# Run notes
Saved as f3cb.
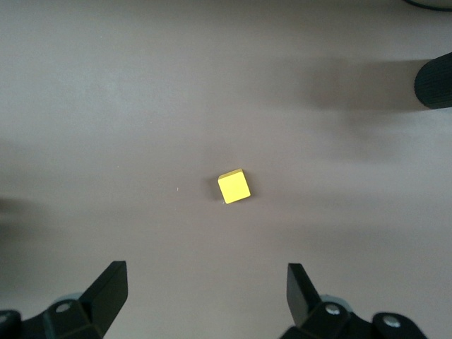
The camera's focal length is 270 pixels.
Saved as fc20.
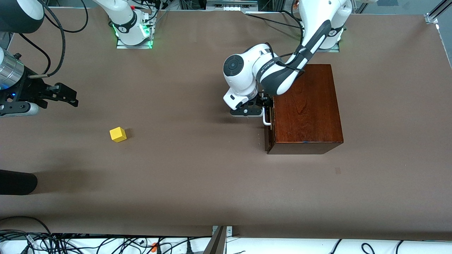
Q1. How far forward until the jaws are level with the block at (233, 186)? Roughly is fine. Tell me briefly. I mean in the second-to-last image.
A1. That'd be 347 mm.

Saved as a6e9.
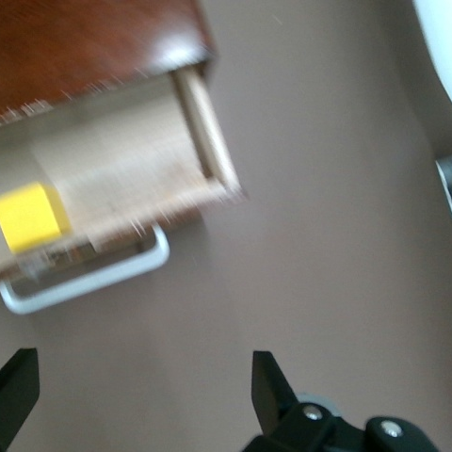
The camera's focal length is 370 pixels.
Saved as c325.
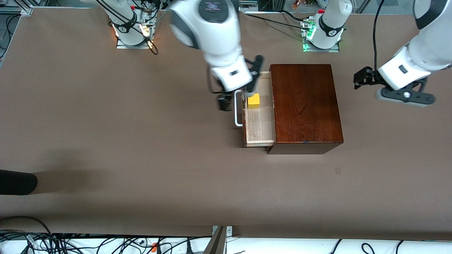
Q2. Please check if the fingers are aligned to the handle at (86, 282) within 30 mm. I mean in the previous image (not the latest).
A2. No.

